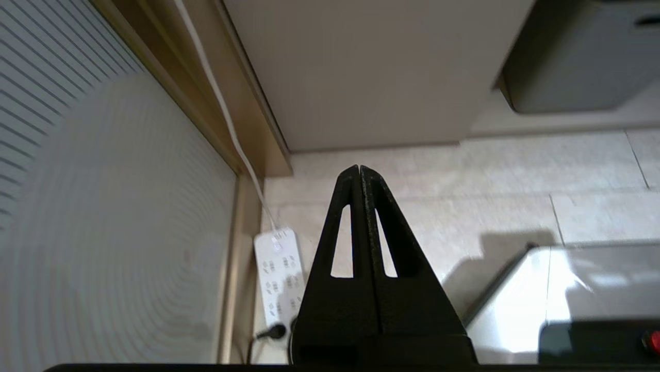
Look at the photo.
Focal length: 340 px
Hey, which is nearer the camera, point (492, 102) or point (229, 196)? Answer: I'd say point (229, 196).
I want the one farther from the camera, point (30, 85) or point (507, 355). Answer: Point (507, 355) sits farther back.
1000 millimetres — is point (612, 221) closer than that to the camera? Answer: yes
